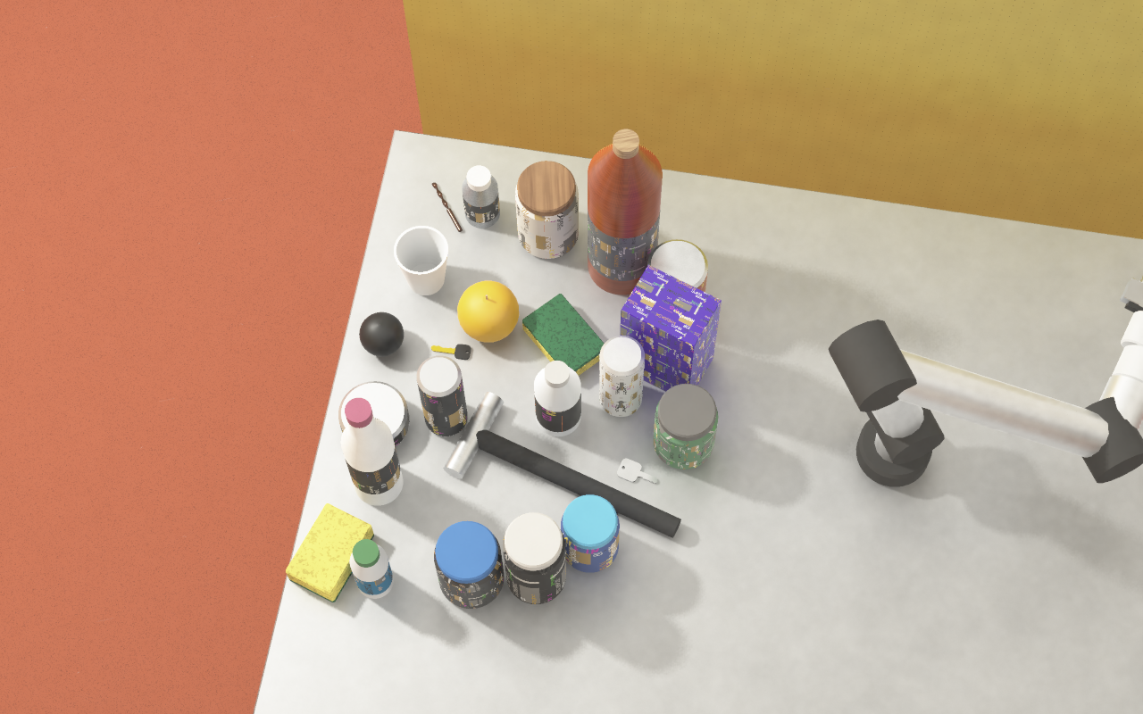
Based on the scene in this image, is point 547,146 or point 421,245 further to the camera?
point 547,146

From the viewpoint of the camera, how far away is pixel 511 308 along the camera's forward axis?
7.897 ft

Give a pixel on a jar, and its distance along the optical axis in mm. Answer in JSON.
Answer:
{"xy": [469, 565], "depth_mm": 2221}

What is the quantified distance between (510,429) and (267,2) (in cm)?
138.3

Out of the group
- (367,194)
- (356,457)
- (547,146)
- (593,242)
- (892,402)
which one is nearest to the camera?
(892,402)

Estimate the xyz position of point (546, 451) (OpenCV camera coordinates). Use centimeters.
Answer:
(-3.1, 11.5, 239.3)

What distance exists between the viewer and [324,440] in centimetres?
240.1

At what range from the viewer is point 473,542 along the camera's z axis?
223.2 centimetres

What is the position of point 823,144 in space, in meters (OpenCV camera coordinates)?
(0.349, -0.295, 2.700)

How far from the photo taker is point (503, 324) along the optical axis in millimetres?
2403

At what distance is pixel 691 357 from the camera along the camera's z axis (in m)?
2.293

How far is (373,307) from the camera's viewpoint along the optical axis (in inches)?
97.41

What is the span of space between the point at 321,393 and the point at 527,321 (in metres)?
0.827

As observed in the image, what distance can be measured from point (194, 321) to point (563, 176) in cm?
104.3

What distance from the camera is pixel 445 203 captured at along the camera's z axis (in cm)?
252.9

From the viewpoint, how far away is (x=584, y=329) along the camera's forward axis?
2.430m

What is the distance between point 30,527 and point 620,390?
1208 mm

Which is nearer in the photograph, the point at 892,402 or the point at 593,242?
the point at 892,402
